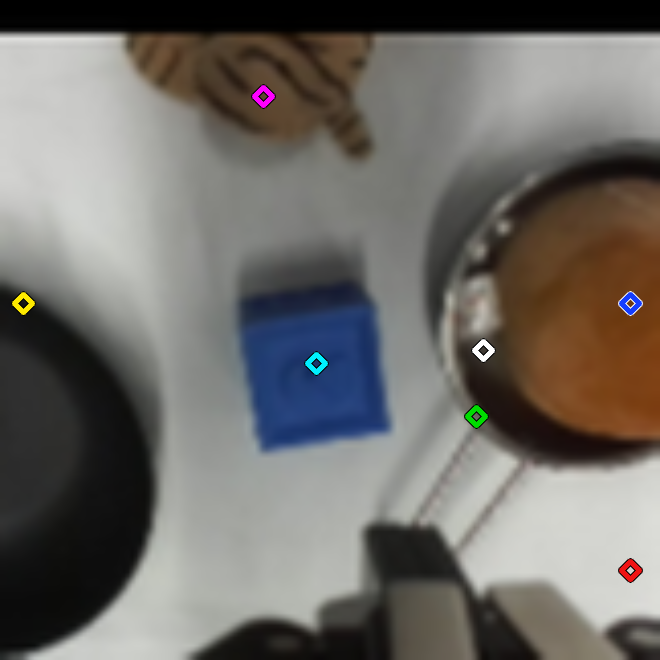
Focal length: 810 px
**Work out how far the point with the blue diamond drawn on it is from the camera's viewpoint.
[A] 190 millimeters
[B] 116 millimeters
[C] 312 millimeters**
[C] 312 millimeters

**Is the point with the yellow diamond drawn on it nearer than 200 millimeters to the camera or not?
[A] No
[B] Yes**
[A] No

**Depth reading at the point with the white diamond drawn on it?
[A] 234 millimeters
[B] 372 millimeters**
[B] 372 millimeters

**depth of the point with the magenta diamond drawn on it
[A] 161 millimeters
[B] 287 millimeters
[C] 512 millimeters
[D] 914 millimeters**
[B] 287 millimeters

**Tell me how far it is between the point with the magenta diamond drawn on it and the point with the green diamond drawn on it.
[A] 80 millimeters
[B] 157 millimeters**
[B] 157 millimeters

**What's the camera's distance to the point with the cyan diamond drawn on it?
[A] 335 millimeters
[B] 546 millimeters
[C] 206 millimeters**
[A] 335 millimeters

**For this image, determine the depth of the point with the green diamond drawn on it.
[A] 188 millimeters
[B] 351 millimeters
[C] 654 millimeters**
[B] 351 millimeters

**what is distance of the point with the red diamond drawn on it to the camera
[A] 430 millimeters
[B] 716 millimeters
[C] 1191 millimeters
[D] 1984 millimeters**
[A] 430 millimeters

